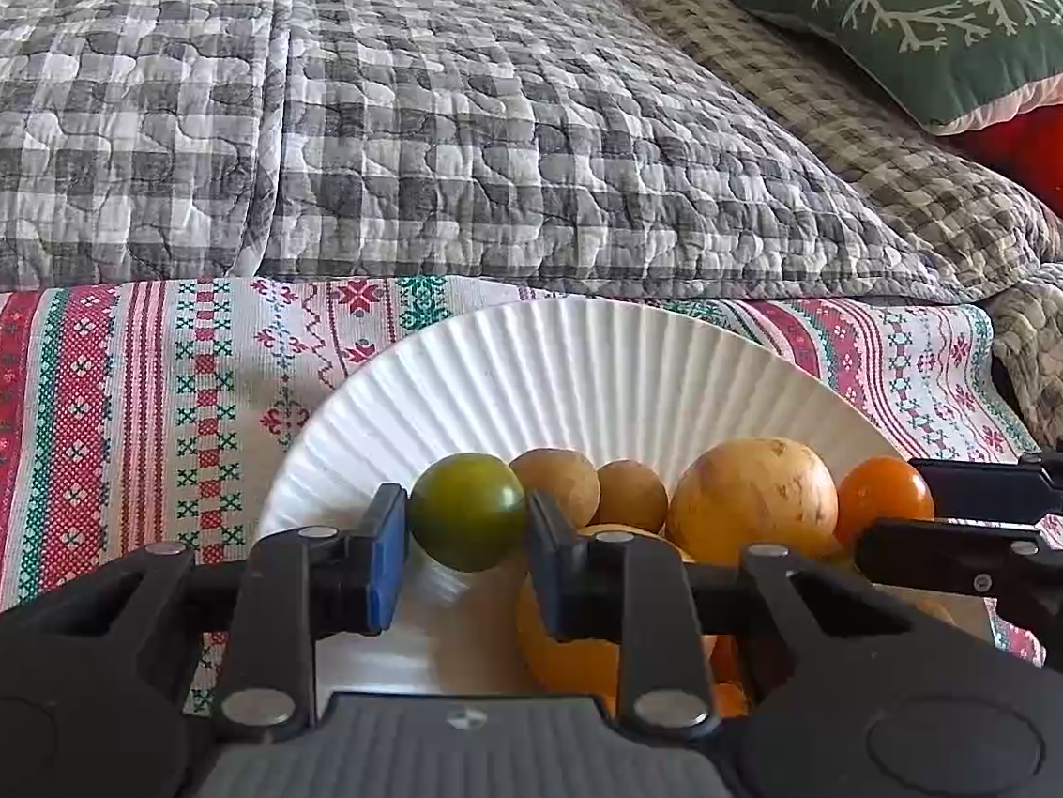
From the image, the width of the green tomato at (468, 515) is estimated at 25 mm.
The white plate at (604, 380) lies at a distance from the small beige fruit at (546, 465) of about 50 mm.
From the viewpoint of this photo, the white plate at (604, 380) is 217 mm away.
